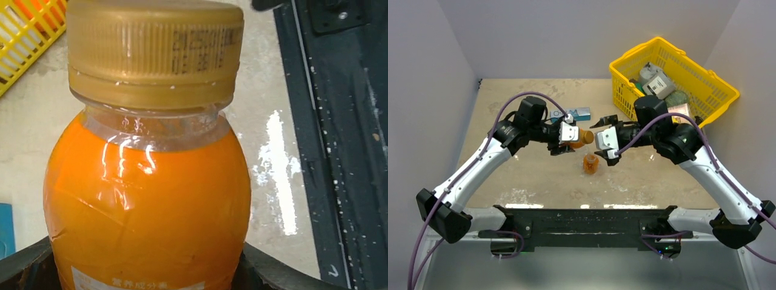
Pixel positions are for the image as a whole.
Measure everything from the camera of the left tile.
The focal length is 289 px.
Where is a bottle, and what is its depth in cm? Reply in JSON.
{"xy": [147, 221], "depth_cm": 6.6}
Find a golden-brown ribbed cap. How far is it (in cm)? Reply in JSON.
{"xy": [154, 52], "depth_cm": 5.4}
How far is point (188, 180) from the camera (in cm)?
6.8
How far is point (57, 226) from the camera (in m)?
0.075
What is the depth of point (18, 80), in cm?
48.4
